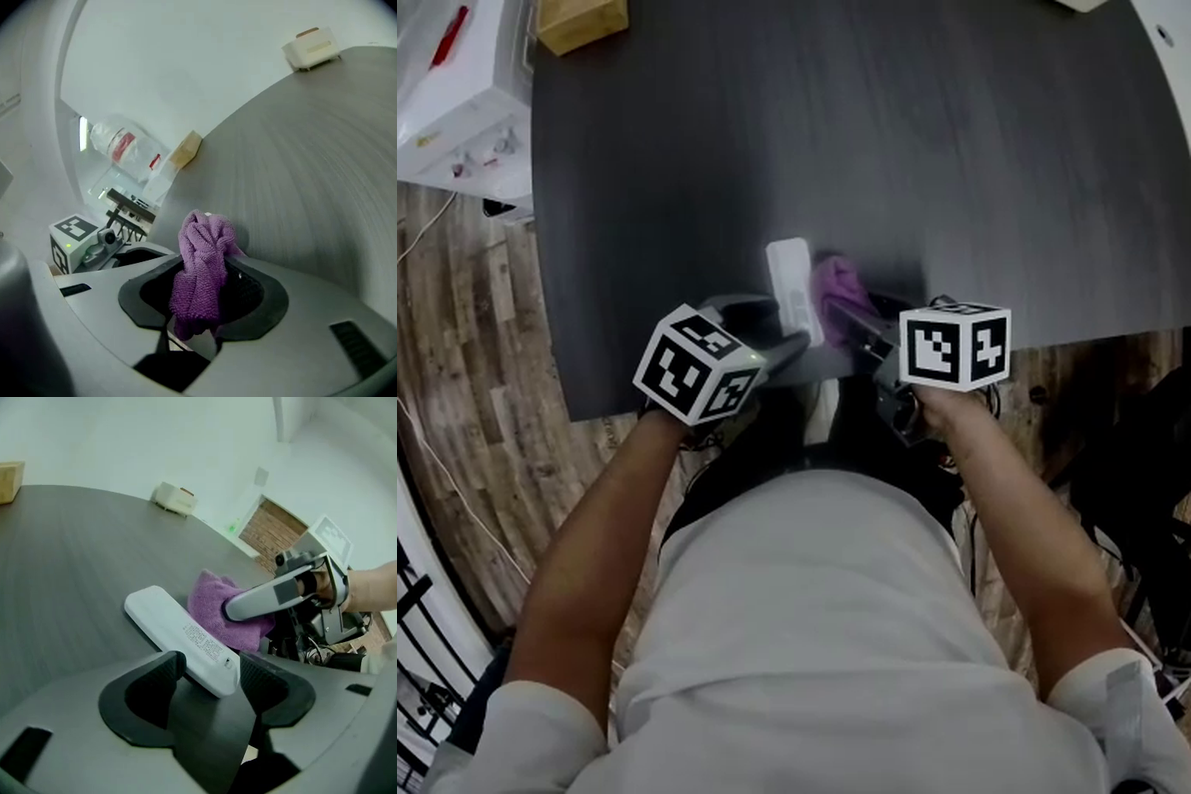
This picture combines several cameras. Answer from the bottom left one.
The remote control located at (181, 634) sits 5 in from the camera.
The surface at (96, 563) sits 6 in from the camera.
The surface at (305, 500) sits 38 in from the camera.
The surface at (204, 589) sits 5 in from the camera.
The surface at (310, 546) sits 4 in from the camera.
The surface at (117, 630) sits 4 in from the camera.
